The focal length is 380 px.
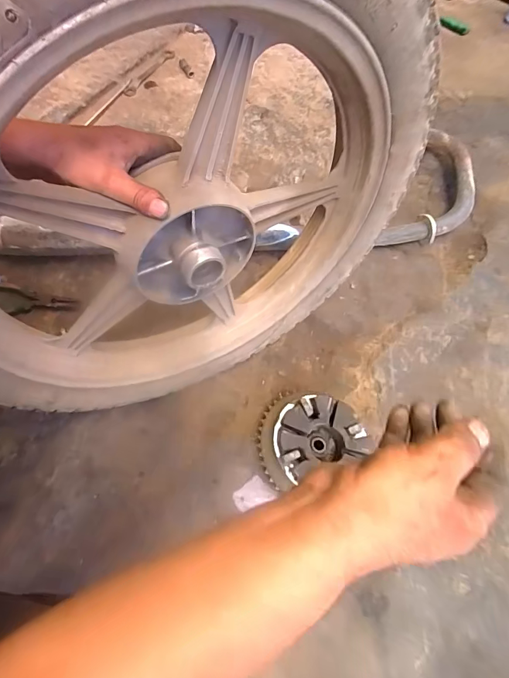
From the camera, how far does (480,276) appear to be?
0.839 meters

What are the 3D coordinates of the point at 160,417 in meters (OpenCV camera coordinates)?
(-0.169, 0.117, 0.642)

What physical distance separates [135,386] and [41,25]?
453 millimetres

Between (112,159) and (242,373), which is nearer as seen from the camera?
(112,159)

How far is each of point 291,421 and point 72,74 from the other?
1.019m

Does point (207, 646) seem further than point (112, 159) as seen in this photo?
No

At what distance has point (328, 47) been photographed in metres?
0.285

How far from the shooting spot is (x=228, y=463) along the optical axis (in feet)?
2.077

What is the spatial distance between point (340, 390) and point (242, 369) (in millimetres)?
170

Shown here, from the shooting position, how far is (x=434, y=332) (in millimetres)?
773

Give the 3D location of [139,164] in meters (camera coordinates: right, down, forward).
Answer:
(-0.120, -0.182, 0.338)

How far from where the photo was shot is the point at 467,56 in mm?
1166

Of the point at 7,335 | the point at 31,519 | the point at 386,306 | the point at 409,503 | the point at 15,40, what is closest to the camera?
the point at 15,40

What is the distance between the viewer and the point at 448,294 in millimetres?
813

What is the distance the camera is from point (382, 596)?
2.039 ft

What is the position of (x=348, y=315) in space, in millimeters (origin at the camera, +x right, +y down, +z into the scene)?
(163, -63, 762)

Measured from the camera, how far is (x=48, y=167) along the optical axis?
28.3 cm

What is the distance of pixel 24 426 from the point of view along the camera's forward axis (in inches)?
23.35

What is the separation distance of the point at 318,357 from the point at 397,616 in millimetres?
355

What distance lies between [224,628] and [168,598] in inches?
1.30

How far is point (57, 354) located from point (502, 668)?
69.7cm

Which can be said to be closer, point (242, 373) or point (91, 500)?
point (91, 500)

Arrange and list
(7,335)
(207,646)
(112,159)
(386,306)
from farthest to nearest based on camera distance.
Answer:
(386,306)
(7,335)
(112,159)
(207,646)
